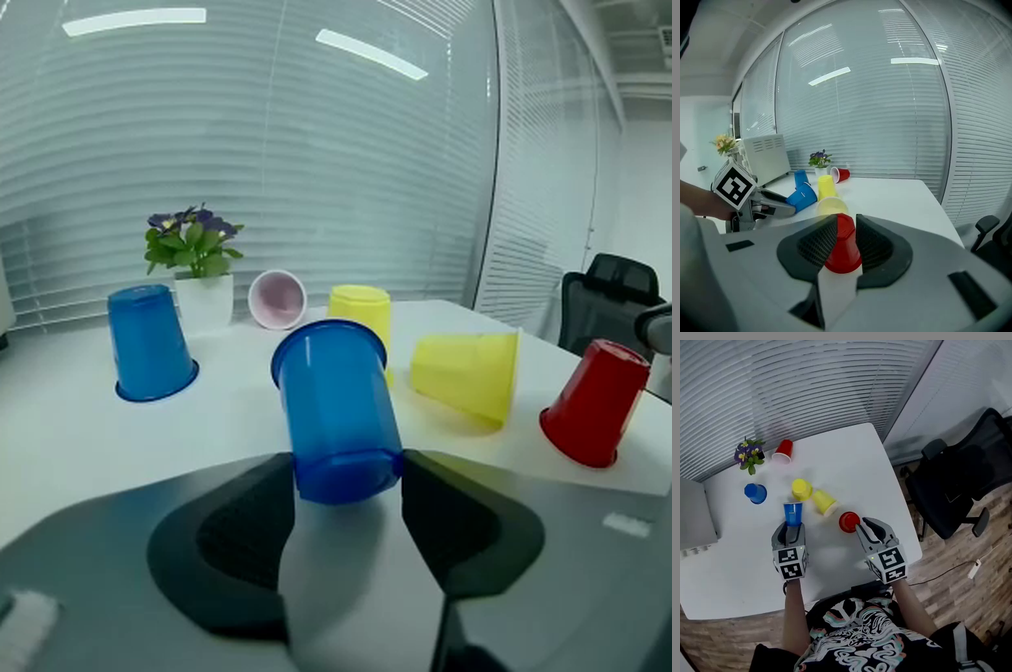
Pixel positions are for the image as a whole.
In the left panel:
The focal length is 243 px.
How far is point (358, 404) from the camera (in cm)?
10.2
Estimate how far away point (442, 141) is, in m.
0.422
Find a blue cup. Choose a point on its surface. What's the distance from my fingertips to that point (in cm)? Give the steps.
Where the fingertips would meet: pixel (369, 445), depth ≈ 11.0 cm
Blue cup: pixel (336, 407), depth ≈ 10.0 cm
Ahead = object depth - fingertip depth = 10.0 - 11.0 = -1.0 cm
Right of the fingertips ≈ -1.5 cm
Down from the fingertips ≈ -2.2 cm
Total distance = sqrt(ahead^2 + right^2 + down^2) = sqrt((-1.0)^2 + (-1.5)^2 + (-2.2)^2) = 2.8 cm
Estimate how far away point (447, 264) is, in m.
0.555
